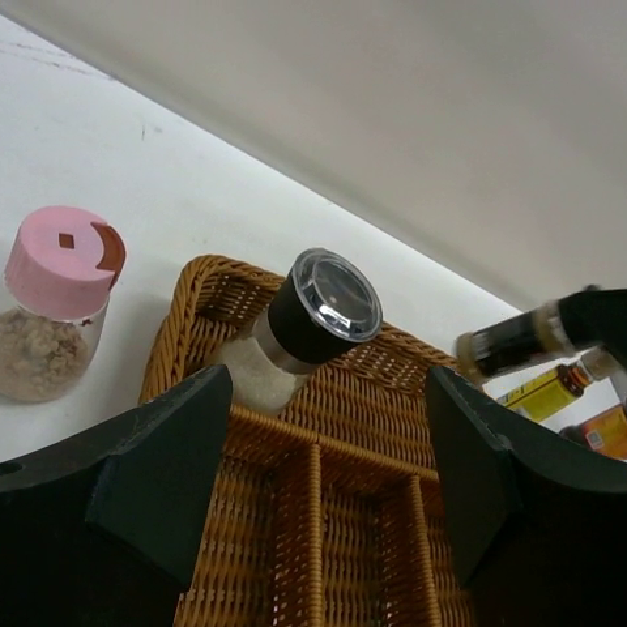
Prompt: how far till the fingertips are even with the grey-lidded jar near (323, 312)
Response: Approx. 9.3 cm.

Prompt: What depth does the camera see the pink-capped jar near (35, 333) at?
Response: Approx. 25.1 cm.

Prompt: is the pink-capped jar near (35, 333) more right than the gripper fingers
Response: No.

